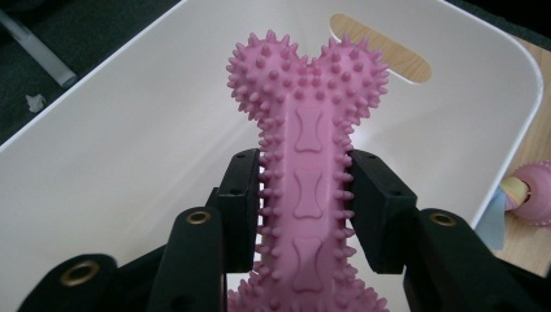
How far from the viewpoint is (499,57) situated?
147 millimetres

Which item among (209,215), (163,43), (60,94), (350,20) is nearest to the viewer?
(209,215)

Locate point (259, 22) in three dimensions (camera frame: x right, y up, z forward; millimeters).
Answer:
(-13, 103, 218)

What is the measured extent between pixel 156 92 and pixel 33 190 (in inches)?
3.44

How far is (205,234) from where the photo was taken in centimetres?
6.4

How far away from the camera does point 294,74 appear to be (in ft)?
0.308

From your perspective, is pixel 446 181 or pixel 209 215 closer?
pixel 209 215

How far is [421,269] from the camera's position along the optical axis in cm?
6.7

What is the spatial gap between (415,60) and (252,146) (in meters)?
0.157

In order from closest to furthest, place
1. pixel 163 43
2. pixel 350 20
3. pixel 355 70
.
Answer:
pixel 355 70 → pixel 163 43 → pixel 350 20

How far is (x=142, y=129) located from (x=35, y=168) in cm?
6.3

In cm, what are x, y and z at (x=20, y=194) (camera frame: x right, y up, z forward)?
(-13.5, -2.0, 14.8)

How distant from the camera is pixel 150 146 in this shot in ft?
0.684

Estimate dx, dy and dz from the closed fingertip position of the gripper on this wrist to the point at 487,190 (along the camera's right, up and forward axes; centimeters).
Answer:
(7.9, -0.7, 0.3)

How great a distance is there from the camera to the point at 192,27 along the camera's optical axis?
178mm

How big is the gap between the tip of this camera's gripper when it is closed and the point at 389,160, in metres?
0.179

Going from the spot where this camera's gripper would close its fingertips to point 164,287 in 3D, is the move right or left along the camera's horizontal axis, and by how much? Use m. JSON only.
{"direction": "left", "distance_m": 0.029}

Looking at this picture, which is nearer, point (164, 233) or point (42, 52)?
point (164, 233)

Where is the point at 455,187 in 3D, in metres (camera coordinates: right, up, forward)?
(0.099, -0.017, 0.154)

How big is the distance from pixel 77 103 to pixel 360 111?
143 millimetres

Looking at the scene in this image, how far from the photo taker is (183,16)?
16.8 centimetres

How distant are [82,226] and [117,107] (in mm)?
88

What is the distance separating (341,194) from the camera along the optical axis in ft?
0.285

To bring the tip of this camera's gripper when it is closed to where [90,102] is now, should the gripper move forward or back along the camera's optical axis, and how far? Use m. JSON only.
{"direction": "forward", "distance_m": 0.039}

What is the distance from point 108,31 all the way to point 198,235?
4.845ft

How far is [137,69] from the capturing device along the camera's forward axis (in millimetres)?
165
